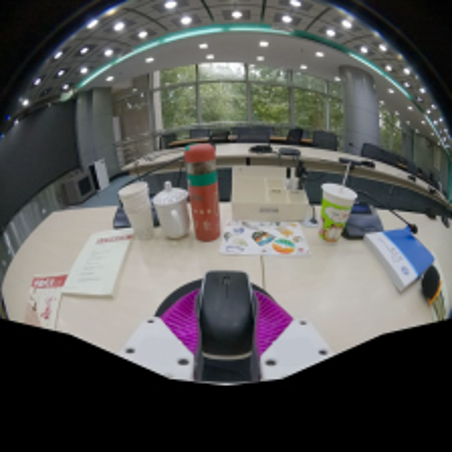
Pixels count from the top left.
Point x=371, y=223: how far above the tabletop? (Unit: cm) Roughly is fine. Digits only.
3
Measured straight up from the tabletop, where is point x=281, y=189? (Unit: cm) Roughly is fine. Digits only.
7
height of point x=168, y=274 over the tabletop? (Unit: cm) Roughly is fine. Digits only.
0
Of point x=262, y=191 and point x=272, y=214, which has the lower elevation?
point x=272, y=214
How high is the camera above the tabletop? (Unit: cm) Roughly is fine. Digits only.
26
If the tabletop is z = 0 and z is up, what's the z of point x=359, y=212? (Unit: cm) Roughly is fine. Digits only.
5
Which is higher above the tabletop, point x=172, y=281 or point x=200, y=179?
point x=200, y=179
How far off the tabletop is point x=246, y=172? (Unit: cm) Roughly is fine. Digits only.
11
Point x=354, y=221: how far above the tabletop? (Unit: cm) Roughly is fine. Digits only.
4
